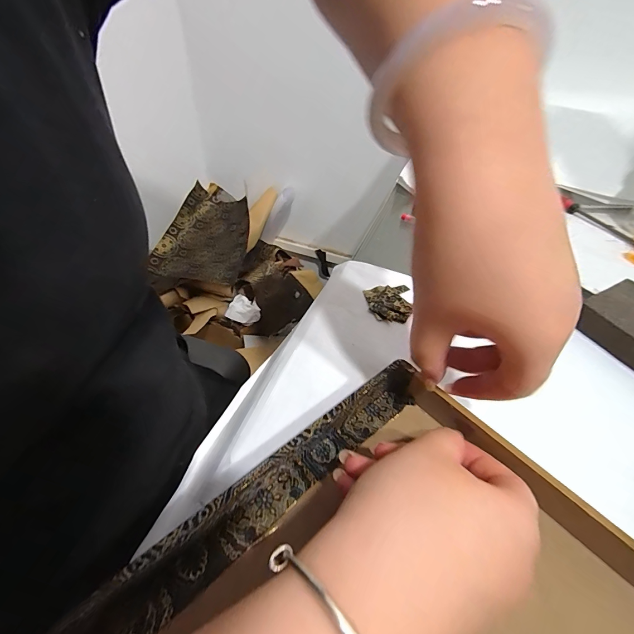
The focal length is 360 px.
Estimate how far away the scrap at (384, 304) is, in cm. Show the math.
Opposite edges: (366, 304), (411, 304)
Physical size ≈ 4.2 cm
Size in pixels = 411 - 366 = 45 px
Distance from the camera = focal length · physical size / size in pixels = 360 · 4.2 / 45 = 33.6 cm
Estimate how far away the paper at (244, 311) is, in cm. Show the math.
Opposite edges: (229, 302), (258, 320)
Physical size ≈ 7.7 cm
Size in pixels = √((258 - 229)² + (320 - 302)²) = 34 px
Distance from the camera = focal length · physical size / size in pixels = 360 · 7.7 / 34 = 81.5 cm
